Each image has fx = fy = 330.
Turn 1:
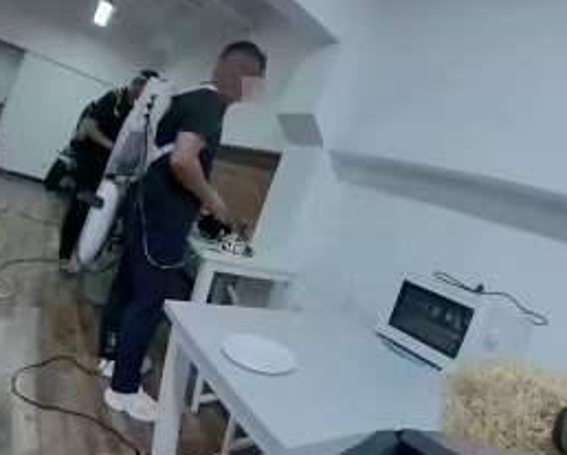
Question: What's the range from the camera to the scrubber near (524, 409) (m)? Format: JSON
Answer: {"value_m": 0.10}

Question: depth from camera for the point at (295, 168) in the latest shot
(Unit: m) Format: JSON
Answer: {"value_m": 2.15}

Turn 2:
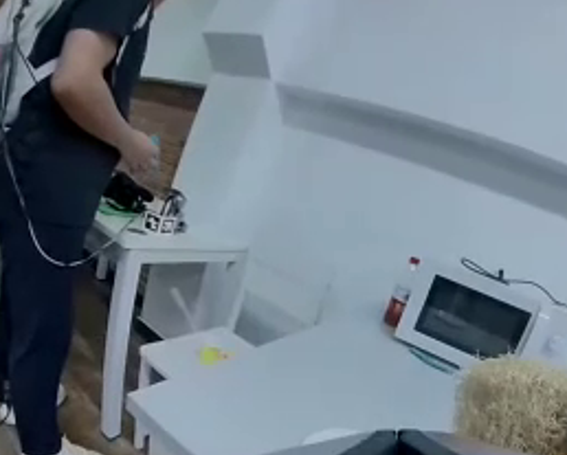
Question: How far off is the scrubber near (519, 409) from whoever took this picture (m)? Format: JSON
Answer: {"value_m": 0.10}

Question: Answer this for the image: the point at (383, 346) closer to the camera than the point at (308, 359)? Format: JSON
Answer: {"value": false}

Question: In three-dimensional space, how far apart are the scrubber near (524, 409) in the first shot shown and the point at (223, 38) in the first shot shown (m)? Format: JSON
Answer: {"value_m": 4.68}

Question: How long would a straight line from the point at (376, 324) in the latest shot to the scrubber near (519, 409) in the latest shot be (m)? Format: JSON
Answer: {"value_m": 0.86}

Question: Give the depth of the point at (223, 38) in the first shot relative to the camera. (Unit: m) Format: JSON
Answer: {"value_m": 4.03}

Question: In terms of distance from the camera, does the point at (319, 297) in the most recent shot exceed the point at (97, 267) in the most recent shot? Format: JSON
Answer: {"value": false}

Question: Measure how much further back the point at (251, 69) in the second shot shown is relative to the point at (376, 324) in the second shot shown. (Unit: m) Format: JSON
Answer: {"value_m": 0.65}

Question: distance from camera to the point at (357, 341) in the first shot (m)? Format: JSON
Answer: {"value_m": 0.92}

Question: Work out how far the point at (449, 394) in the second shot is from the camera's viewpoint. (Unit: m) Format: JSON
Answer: {"value_m": 0.58}

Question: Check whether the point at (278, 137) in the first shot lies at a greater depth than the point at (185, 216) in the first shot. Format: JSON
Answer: {"value": true}

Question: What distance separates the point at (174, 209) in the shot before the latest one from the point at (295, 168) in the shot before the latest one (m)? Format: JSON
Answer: {"value_m": 1.01}

